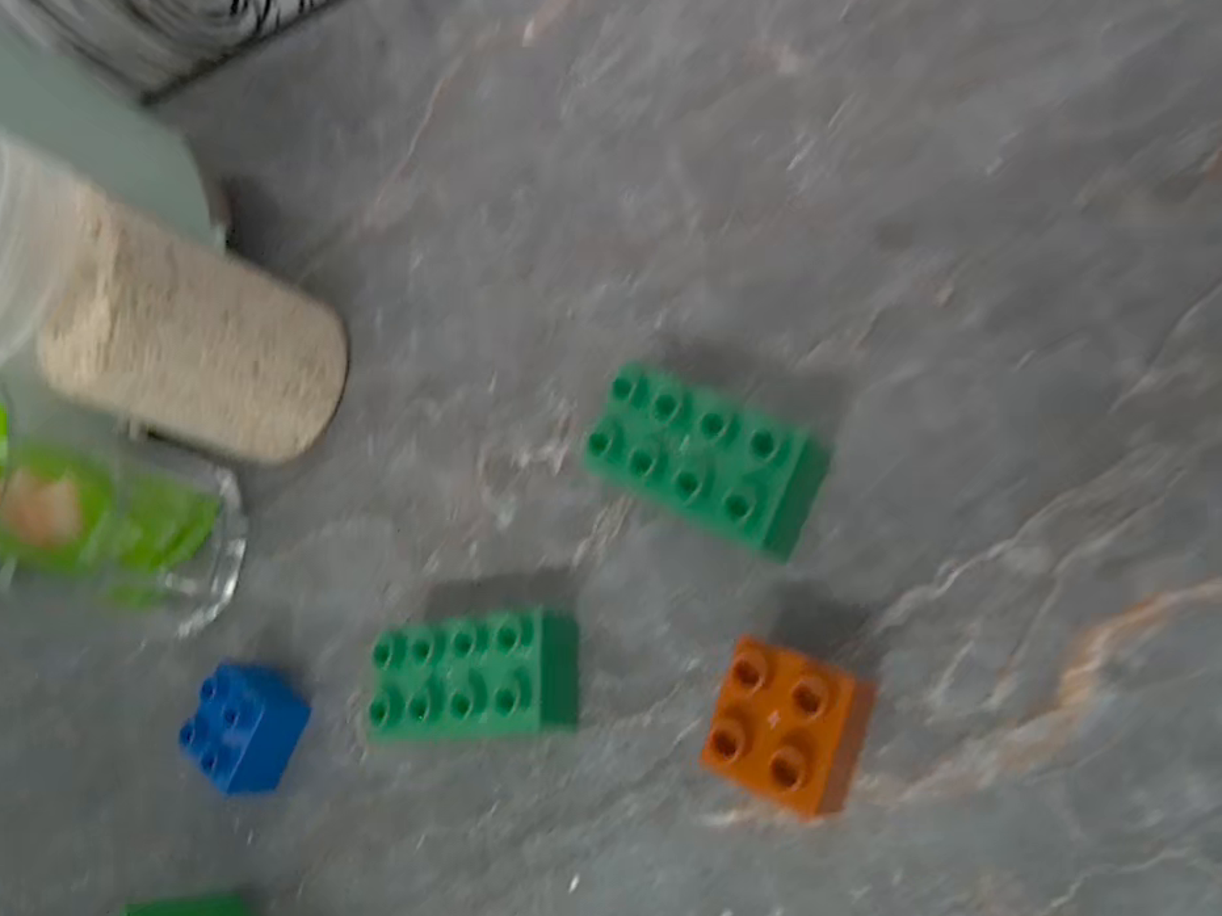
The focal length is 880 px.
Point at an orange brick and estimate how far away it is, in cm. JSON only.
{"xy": [785, 735], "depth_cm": 20.8}
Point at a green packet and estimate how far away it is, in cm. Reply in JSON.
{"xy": [33, 500], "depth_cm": 31.1}
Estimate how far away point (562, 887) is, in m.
0.25
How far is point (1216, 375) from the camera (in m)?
0.20
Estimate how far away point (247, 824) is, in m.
0.31
